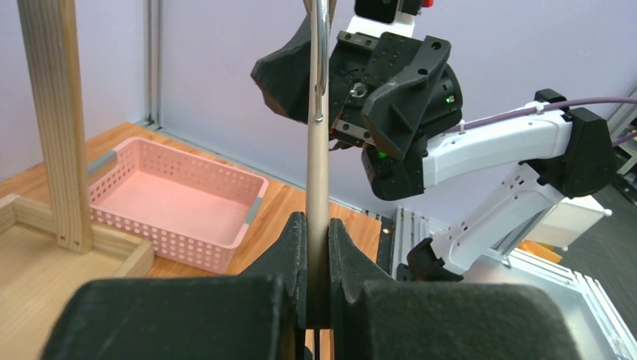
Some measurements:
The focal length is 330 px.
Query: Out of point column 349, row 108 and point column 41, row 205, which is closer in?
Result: Point column 349, row 108.
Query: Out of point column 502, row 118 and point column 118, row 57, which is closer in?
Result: Point column 502, row 118.
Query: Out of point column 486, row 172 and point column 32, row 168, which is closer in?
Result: Point column 32, row 168.
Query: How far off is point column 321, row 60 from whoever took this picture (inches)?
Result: 6.7 inches.
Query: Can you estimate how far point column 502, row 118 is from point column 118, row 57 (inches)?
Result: 30.9 inches.
